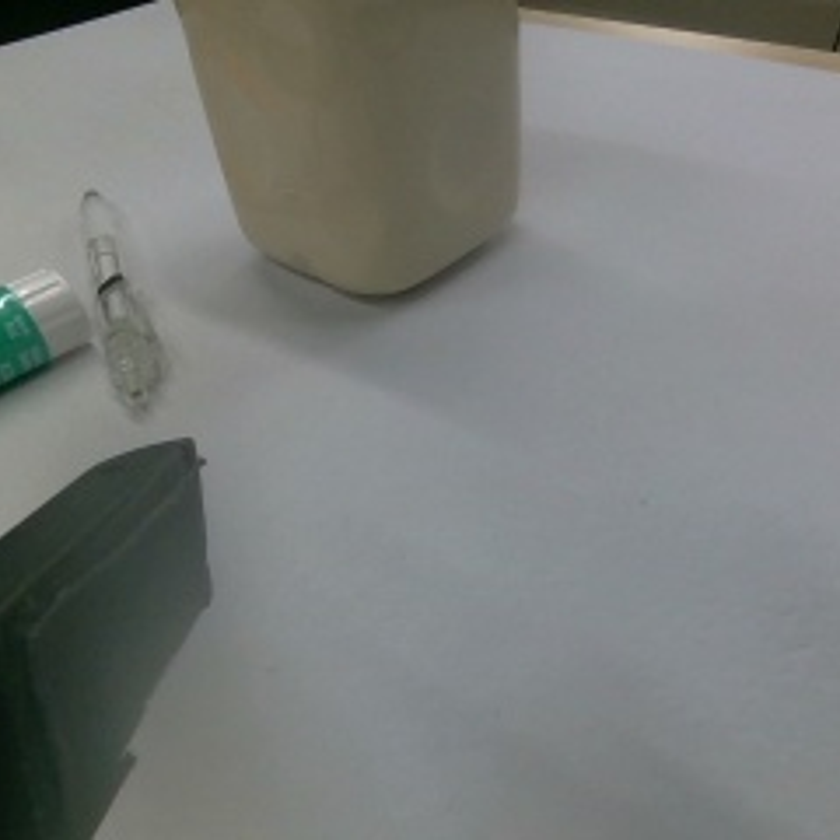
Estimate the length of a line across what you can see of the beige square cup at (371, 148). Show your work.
Real size ≈ 9.4 cm
Endpoints: (218, 148), (519, 148)
Size in pixels = 519 − 218 = 301 px
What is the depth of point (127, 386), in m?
0.21
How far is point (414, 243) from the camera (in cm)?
23.0
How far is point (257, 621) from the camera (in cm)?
15.8
